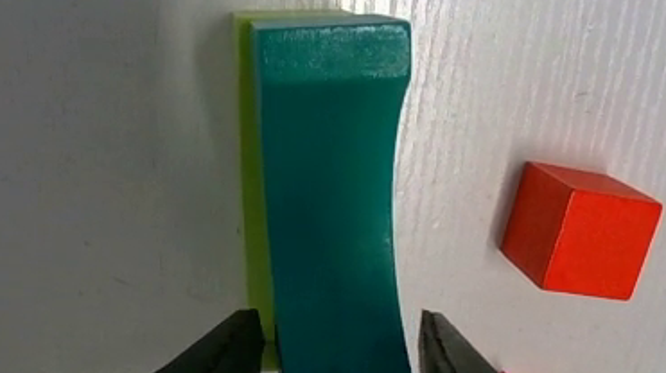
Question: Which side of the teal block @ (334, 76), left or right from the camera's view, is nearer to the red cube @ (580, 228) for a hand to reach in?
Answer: right

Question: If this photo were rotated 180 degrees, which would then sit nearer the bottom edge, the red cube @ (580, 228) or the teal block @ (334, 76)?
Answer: the teal block

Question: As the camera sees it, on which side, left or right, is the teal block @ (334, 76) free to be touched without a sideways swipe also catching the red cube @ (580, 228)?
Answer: left

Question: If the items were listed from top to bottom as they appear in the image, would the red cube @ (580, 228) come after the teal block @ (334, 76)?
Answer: yes

